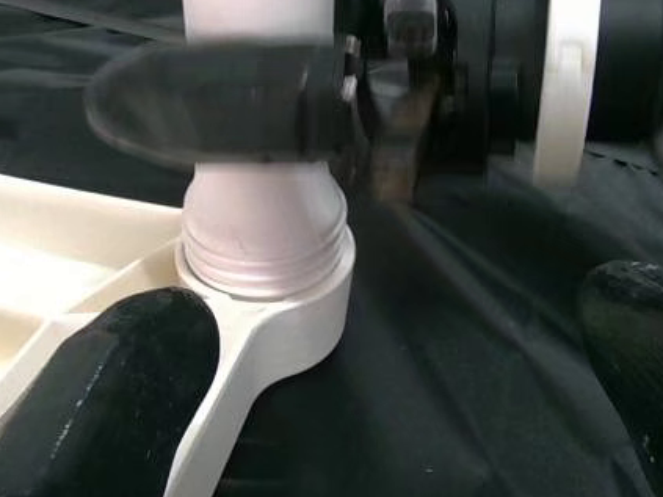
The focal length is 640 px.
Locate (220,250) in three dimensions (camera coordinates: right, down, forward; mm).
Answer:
(-31, 0, 179)

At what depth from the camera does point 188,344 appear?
9.1cm

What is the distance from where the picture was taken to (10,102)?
0.30 metres

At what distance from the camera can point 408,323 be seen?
0.700 ft

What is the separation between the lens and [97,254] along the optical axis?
0.713 feet

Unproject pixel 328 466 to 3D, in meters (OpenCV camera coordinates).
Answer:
(-0.001, 0.058, 0.175)

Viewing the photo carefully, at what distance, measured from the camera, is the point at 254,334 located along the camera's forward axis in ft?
0.57

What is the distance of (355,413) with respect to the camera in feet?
0.61

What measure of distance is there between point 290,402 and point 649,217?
17.2 cm

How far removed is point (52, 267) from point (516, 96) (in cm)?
16.2

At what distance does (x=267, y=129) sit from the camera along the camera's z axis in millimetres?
125

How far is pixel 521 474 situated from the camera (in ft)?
0.57

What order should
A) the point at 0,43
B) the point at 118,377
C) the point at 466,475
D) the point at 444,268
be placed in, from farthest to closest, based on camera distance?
the point at 0,43 > the point at 444,268 > the point at 466,475 > the point at 118,377

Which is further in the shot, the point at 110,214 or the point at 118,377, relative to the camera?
the point at 110,214

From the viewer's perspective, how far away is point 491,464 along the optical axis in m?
0.18

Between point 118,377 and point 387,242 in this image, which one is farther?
point 387,242

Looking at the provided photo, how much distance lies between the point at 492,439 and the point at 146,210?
12.8 centimetres

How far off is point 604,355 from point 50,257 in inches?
7.37

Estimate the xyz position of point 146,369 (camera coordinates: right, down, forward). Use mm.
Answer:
(-23, 15, 79)

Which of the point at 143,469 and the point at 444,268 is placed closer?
the point at 143,469

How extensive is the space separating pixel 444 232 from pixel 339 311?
0.234 feet

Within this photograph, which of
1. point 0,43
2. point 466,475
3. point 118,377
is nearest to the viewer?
point 118,377

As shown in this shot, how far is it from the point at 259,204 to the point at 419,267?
0.09 metres
